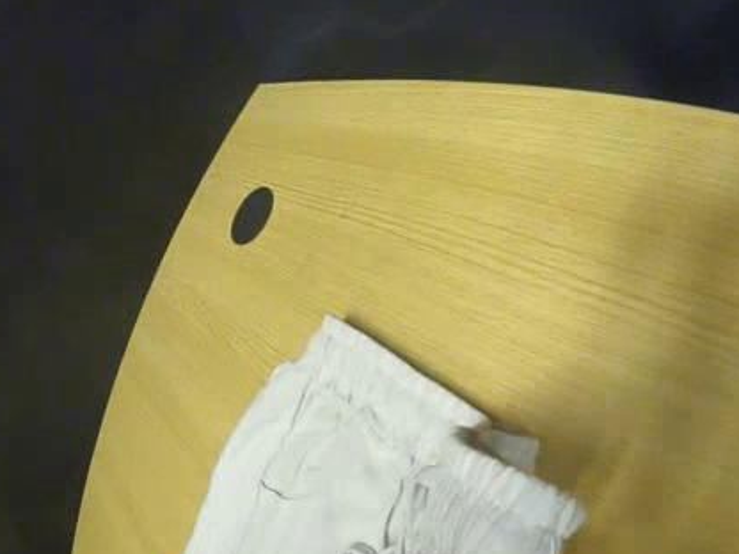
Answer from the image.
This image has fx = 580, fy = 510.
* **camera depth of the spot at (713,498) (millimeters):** 165
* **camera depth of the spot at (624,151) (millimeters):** 255
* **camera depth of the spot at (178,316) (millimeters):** 500
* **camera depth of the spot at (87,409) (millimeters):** 549
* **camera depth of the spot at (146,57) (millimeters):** 473
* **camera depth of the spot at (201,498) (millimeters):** 377
